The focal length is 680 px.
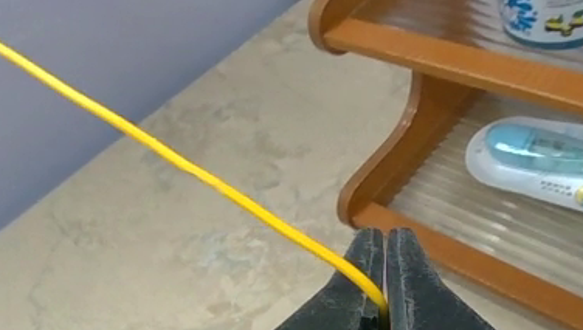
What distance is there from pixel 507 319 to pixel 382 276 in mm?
332

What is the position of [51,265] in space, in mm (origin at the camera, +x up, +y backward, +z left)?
(-88, -621, 205)

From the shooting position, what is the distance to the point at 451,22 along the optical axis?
0.385m

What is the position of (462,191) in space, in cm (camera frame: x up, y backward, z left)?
(-2.0, -49.2, -12.9)

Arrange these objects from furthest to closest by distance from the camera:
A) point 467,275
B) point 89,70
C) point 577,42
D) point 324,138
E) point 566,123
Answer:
point 89,70 > point 324,138 > point 566,123 > point 467,275 > point 577,42

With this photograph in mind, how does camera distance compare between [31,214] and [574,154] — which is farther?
[31,214]

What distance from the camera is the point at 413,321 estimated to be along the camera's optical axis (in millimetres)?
89

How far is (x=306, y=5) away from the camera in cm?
77.0

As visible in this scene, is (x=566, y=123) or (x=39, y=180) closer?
(x=566, y=123)

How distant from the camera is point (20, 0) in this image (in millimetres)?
669

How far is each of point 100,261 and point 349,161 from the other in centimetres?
22.9

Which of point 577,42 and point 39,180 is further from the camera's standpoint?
point 39,180

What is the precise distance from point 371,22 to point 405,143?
0.122m

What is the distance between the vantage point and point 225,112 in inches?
26.84

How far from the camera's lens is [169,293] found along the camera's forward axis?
0.541 metres

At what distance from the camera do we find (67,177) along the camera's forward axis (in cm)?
75.8

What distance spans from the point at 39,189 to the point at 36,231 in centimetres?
9.3

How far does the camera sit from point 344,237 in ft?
1.668

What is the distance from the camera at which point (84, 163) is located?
764mm

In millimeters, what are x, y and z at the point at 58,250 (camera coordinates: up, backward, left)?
(-76, -633, 203)

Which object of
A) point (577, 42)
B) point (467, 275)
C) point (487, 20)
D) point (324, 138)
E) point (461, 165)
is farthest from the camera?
point (324, 138)

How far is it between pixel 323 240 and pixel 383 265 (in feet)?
1.317

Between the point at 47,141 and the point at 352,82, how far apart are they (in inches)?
12.79
